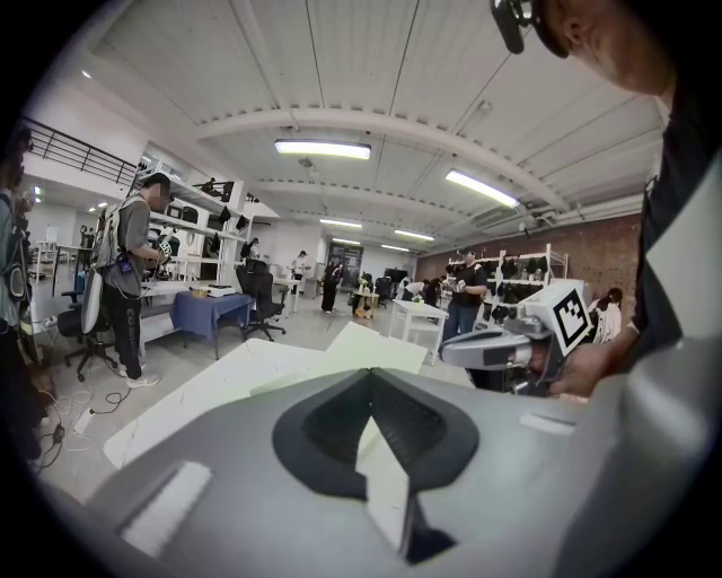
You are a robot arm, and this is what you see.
(1) What's the spatial distance between the point at (408,173) and the folder @ (378,344)? [meters] A rough figure will do. Number only.
Solution: 2.9
(2) nearer the camera? the point at (364,141) or the folder @ (378,344)
Solution: folder @ (378,344)
(3) Depth to the point at (241,210), please. [meters] A rough figure will do. Number only.
Solution: 2.9
(4) Is the point at (299,230) further away from the camera than the point at (437,207)? (Y/N)
Solution: Y.
